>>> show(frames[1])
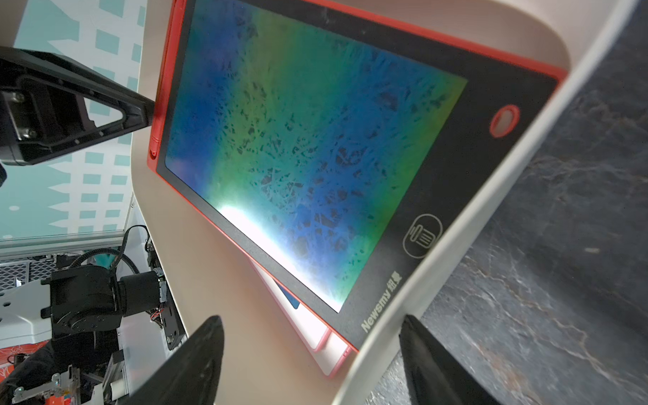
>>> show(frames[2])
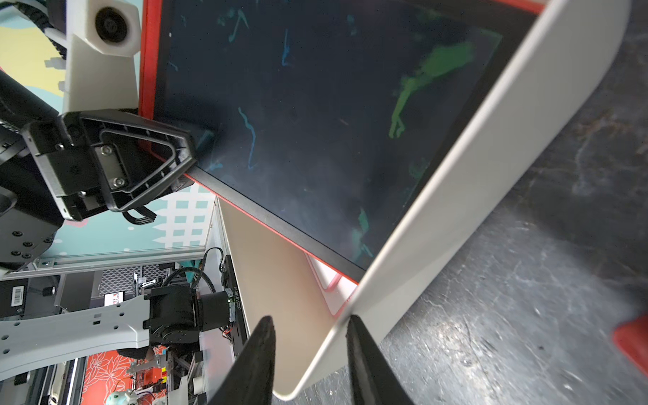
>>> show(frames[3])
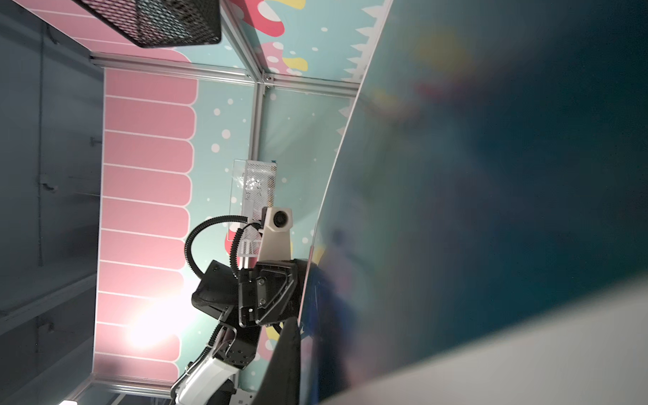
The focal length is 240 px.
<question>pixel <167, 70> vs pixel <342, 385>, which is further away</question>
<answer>Between pixel <167, 70> and pixel <342, 385>, the object deeper in the scene is pixel <167, 70>.</answer>
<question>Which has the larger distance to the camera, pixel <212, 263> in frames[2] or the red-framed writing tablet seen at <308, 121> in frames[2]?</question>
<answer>Of the two, pixel <212, 263> in frames[2] and the red-framed writing tablet seen at <308, 121> in frames[2], the farther is pixel <212, 263> in frames[2].</answer>
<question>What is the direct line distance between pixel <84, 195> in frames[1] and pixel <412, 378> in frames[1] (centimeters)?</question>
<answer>Pixel <84, 195> in frames[1] and pixel <412, 378> in frames[1] are 76.7 cm apart.</answer>
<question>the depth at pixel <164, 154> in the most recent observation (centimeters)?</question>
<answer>The z-distance from the camera to pixel <164, 154> in the most recent observation is 76.9 cm.</answer>
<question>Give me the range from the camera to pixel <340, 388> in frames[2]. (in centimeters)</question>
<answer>The depth of pixel <340, 388> in frames[2] is 21.4 cm.</answer>
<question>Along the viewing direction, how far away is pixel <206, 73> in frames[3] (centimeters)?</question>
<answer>The z-distance from the camera to pixel <206, 73> in frames[3] is 73.0 cm.</answer>
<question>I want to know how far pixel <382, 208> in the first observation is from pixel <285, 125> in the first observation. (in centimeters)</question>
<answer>The straight-line distance between pixel <382, 208> in the first observation and pixel <285, 125> in the first observation is 6.8 cm.</answer>
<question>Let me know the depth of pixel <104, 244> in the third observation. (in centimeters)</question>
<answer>From the look of it, pixel <104, 244> in the third observation is 78.8 cm from the camera.</answer>
